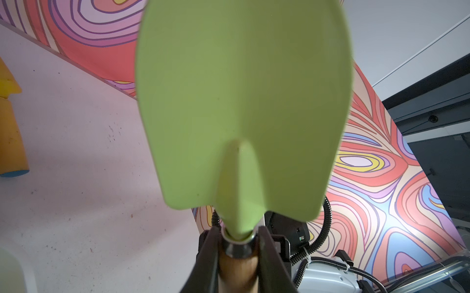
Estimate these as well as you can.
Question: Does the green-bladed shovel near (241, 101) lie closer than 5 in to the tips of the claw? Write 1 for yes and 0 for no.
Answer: 1

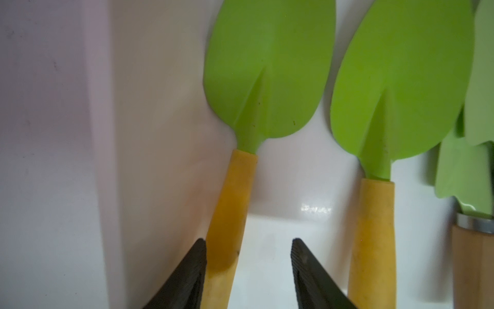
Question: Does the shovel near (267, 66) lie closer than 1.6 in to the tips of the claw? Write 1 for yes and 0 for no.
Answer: 0

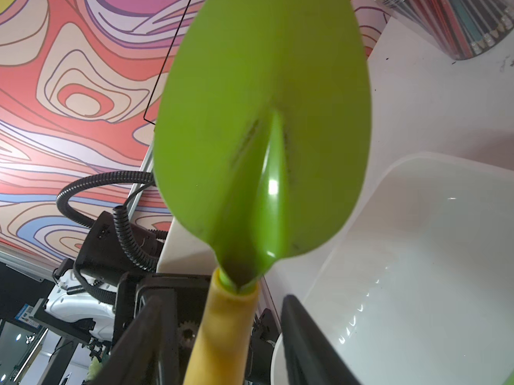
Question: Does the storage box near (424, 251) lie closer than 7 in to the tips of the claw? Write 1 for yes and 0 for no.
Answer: 0

